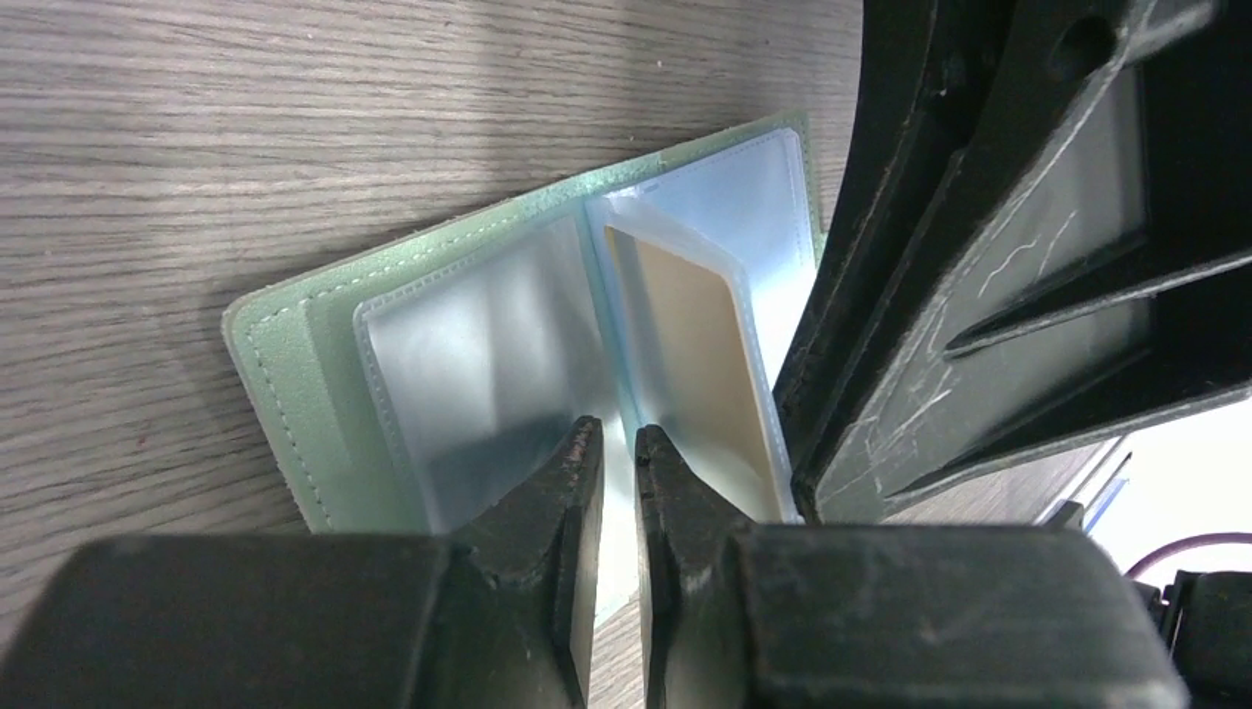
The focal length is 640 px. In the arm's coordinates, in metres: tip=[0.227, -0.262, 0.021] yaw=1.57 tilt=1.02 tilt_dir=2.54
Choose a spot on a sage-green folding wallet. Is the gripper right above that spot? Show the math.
Sage-green folding wallet: pixel (319, 340)
Where the gripper would land: (615, 435)
Offset right in the image: about -0.063 m
Offset up in the image: about 0.025 m
Image right, in the arm's axes = (cos(yaw), sin(yaw)) = (cos(1.57), sin(1.57)) = (0.001, 1.000)
Image up, in the arm's axes = (-sin(yaw), cos(yaw)) = (-1.000, 0.001)
Move = offset right * image right + offset up * image up = -0.063 * (0.001, 1.000) + 0.025 * (-1.000, 0.001) = (-0.025, -0.063) m
Target = tip + move = (0.227, -0.262) + (-0.025, -0.063) = (0.202, -0.325) m
Distance to move = sqrt((-0.025)^2 + (-0.063)^2) = 0.068 m
Lined up (within 0.02 m)? 0.068 >= 0.02, so no
